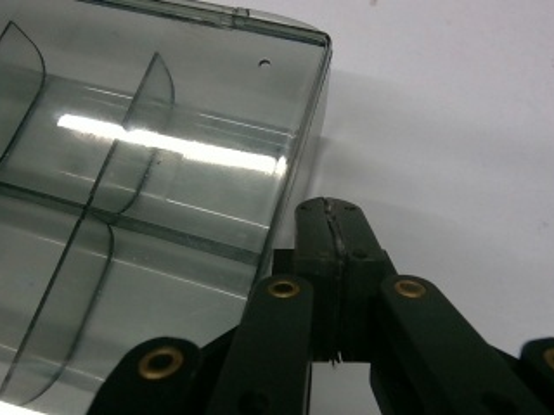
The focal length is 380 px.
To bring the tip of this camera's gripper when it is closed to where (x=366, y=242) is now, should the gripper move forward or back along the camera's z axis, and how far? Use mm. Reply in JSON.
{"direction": "back", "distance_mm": 30}

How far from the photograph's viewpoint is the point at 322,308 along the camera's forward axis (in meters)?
0.078

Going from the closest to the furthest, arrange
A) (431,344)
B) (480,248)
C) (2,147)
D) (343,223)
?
(431,344) → (343,223) → (480,248) → (2,147)

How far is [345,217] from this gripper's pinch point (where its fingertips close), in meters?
0.018

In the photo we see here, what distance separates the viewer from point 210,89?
6.39 inches

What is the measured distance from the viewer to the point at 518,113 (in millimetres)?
148

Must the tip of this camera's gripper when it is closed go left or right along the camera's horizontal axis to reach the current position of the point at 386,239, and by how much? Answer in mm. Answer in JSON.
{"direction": "right", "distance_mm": 27}

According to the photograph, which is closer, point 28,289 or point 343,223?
point 343,223

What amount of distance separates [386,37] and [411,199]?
75mm

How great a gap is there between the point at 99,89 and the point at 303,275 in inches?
5.45

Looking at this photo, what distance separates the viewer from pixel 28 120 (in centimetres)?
16.5

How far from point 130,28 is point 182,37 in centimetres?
2.6

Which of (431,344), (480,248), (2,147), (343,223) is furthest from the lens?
(2,147)

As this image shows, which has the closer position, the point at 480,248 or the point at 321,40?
the point at 480,248

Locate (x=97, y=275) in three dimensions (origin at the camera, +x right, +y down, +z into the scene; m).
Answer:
(-0.066, 0.025, 0.142)

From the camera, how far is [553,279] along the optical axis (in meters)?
0.129

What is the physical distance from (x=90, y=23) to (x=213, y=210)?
0.112 metres

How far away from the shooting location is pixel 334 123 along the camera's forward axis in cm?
15.3

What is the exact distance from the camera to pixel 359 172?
0.146m

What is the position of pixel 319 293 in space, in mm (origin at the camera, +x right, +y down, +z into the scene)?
(9, 18, 78)

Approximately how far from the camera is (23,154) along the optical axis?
0.524 ft

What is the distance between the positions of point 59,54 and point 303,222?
0.152m

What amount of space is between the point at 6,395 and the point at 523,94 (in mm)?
225

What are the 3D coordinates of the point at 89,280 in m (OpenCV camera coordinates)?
(-0.069, 0.027, 0.142)

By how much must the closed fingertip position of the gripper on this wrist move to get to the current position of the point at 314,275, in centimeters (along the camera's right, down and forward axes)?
(-0.6, 0.8, -3.4)

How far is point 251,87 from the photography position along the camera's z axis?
161 millimetres

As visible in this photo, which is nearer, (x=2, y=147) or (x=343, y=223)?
(x=343, y=223)
